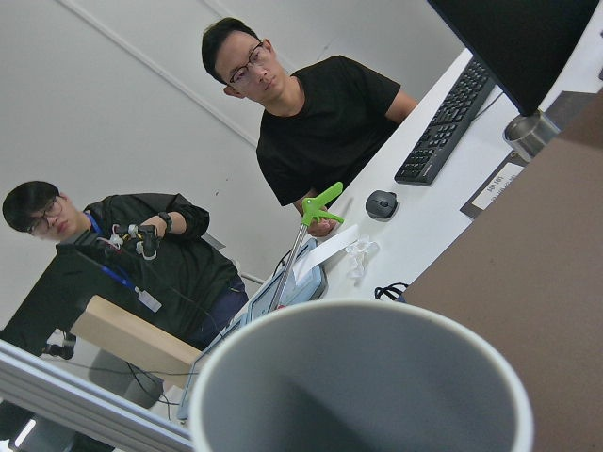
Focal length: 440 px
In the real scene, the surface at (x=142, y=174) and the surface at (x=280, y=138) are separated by 126 centimetres, point to point.
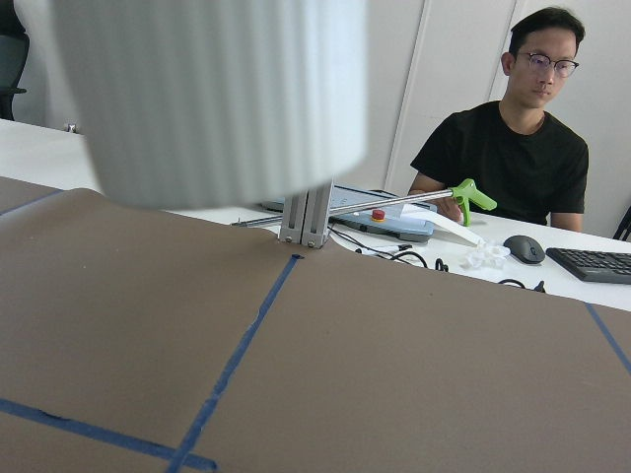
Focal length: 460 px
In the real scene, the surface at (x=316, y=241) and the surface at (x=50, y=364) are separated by 36 centimetres, point to point.
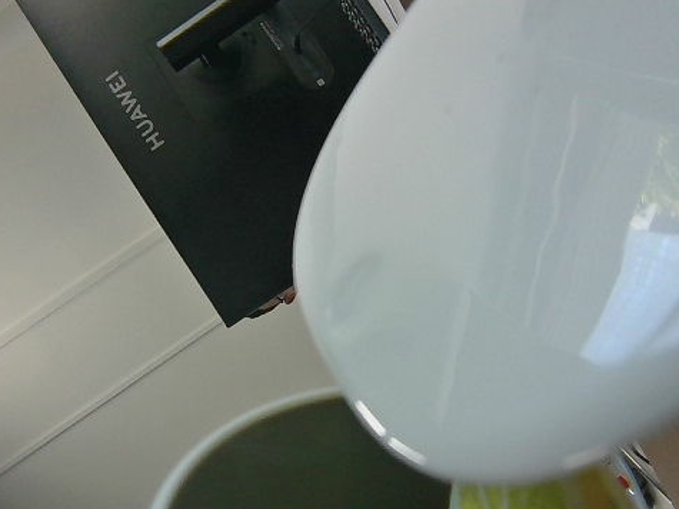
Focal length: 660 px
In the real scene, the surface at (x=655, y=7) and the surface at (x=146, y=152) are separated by 72 centimetres, point to point.
